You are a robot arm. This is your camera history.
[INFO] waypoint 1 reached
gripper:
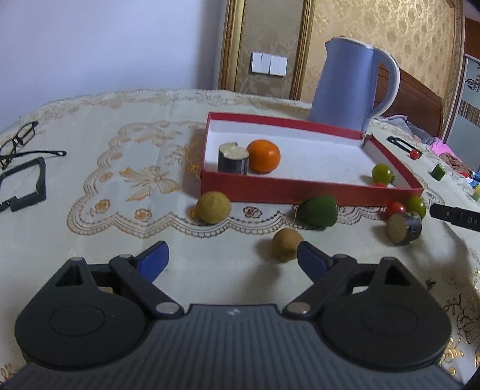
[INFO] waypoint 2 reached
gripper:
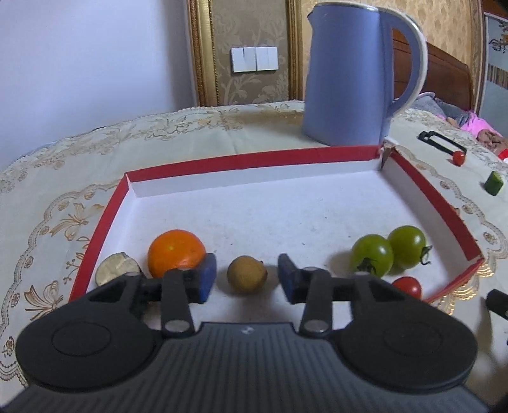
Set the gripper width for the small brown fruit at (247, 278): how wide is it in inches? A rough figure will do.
1 in
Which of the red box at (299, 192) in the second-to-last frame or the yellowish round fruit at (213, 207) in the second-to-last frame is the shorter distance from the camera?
the yellowish round fruit
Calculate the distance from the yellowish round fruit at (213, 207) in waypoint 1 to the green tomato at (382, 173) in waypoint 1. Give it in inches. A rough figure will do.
10 in
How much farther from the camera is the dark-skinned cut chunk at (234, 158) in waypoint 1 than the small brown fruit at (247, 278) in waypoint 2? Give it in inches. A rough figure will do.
3 in
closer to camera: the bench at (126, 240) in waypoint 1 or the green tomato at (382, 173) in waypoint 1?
the bench
